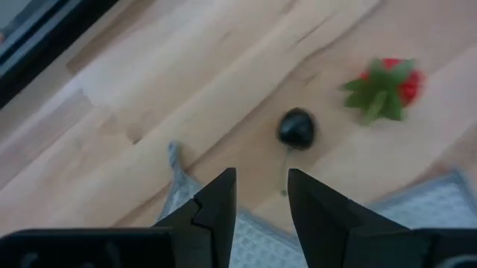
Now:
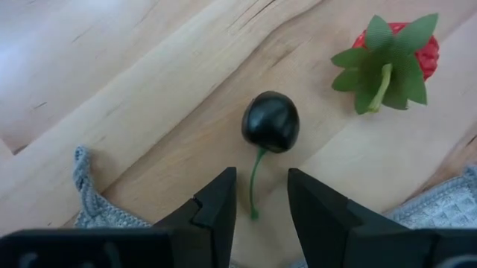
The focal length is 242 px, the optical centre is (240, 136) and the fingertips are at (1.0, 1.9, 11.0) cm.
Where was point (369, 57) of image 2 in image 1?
[369, 85]
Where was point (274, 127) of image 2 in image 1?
[298, 134]
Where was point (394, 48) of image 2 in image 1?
[387, 80]
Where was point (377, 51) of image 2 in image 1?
[375, 81]
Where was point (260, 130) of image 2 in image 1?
[288, 135]
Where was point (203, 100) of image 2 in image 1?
[251, 111]
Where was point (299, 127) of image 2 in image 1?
[317, 133]
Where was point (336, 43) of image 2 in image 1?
[351, 69]
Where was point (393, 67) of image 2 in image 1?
[387, 92]
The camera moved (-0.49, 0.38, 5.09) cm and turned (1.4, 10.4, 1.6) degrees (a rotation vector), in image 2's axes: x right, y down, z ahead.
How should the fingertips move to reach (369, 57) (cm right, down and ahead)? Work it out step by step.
In image 1: (369, 85)
Lens distortion: small
With the camera's turn undone = (369, 85) rotated by (-1.4, -10.4, -1.6) degrees = (315, 92)
Disparity in x = 315 - 369 = -54 px
Pixels from centre = 315 - 240 = 75 px
Depth = (focal length · move right - pixels from centre · move ahead) / disparity = (242 · (-0.49) - 75 · 5.09) / (-54) = (-118.58 - 381.75) / (-54) = -500.33 / (-54) = 9.3 cm
Right of the camera = (x - centre x) · depth / focal length = (369 - 240) · 9.3 / 242 = 5.0 cm
Down from the camera = (y - centre y) · depth / focal length = (57 - 136) · 9.3 / 242 = -3.0 cm
Offset = (right, down, depth) - fingertips = (5.0, -3.0, 9.3) - (1.0, 1.9, 11.0) = (4.0, -4.9, -1.7) cm
Is that point where the fingertips would close? no
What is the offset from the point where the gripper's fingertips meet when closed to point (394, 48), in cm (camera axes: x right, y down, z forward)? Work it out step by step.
In image 1: (387, 80)
Lens distortion: small
With the camera's turn undone = (387, 80) rotated by (-1.4, -10.4, -1.6) degrees = (330, 88)
Disparity in x = 330 - 394 = -64 px
Pixels from centre = 330 - 240 = 90 px
Depth = (focal length · move right - pixels from centre · move ahead) / disparity = (242 · (-0.49) - 90 · 5.09) / (-64) = (-118.58 - 458.1) / (-64) = -576.68 / (-64) = 9.0 cm
Right of the camera = (x - centre x) · depth / focal length = (394 - 240) · 9.0 / 242 = 5.7 cm
Down from the camera = (y - centre y) · depth / focal length = (48 - 136) · 9.0 / 242 = -3.3 cm
Offset = (right, down, depth) - fingertips = (5.7, -3.3, 9.0) - (1.0, 1.9, 11.0) = (4.7, -5.2, -2.0) cm
Is that point where the fingertips would close? no
